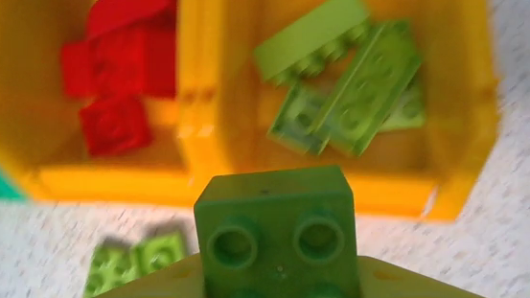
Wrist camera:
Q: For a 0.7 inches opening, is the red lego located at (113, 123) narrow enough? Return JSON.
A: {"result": false}
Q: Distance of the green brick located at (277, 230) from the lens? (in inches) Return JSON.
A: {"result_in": 3.1}
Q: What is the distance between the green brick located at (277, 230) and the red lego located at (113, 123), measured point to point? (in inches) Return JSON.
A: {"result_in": 7.1}
